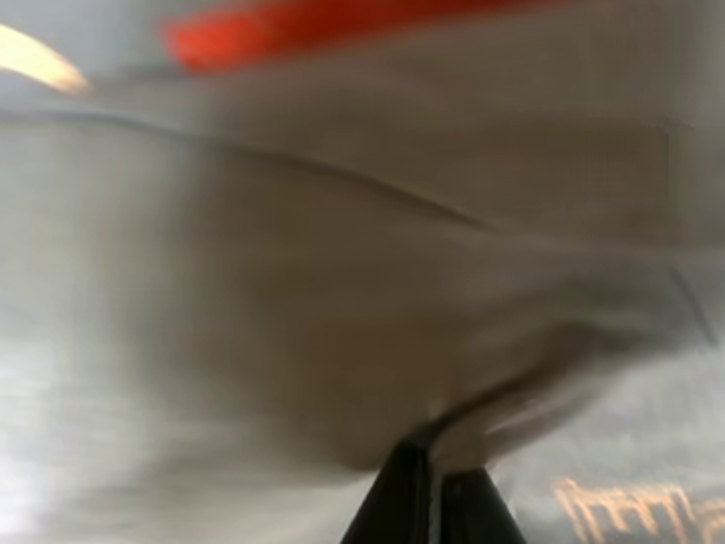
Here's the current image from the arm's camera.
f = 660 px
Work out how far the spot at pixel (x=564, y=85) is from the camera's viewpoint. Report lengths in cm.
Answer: The depth is 7.0 centimetres.
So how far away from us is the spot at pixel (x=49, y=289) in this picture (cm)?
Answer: I'd say 10.1 centimetres.
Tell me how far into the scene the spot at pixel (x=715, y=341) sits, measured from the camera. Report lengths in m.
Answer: The camera is 0.081 metres from the spot at pixel (x=715, y=341).
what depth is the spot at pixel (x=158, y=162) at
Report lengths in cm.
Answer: Depth: 8.7 centimetres.
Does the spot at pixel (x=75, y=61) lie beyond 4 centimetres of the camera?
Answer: Yes.
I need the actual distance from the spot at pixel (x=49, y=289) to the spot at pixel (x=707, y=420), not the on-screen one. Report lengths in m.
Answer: Close to 0.096 metres.
